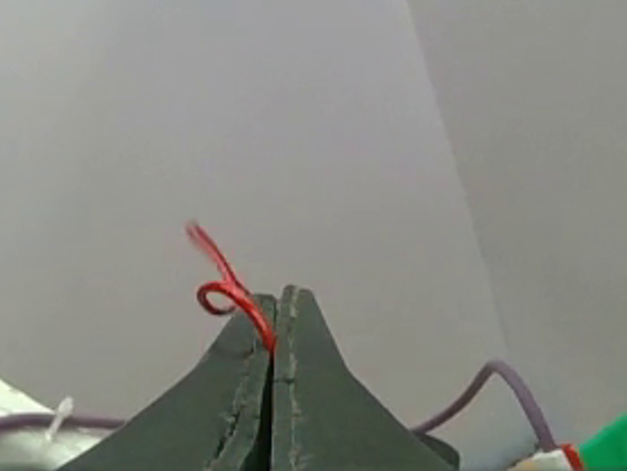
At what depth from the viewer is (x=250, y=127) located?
98.4 centimetres

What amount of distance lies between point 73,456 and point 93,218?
44.8 centimetres

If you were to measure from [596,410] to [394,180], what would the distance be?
1.179 feet

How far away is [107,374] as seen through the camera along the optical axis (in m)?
0.902

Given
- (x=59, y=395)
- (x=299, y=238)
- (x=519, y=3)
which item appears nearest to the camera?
(x=59, y=395)

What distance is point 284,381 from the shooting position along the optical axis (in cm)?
10.3

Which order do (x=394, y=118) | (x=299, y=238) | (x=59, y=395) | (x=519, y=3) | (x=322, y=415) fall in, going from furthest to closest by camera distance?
1. (x=394, y=118)
2. (x=299, y=238)
3. (x=519, y=3)
4. (x=59, y=395)
5. (x=322, y=415)

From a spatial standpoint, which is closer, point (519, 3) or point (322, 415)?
point (322, 415)

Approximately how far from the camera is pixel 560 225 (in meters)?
1.001

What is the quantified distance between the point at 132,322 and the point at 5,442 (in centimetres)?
45.2

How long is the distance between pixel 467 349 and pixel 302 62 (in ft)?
1.354

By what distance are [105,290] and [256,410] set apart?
0.832m

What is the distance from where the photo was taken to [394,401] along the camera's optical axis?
3.525ft

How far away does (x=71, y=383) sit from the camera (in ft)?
2.901

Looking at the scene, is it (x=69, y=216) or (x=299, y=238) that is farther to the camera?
(x=299, y=238)

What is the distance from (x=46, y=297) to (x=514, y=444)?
2.089ft

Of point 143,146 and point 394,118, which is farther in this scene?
point 394,118

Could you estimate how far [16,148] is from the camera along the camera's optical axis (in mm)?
859

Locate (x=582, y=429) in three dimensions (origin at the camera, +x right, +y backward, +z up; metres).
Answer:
(0.326, -1.091, -0.233)

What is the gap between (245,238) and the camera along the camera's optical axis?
3.215ft

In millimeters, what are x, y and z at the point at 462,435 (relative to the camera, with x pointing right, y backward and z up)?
(187, -1130, -249)

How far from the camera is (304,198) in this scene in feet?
3.335

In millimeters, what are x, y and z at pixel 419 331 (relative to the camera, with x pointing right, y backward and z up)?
(129, -1093, -116)
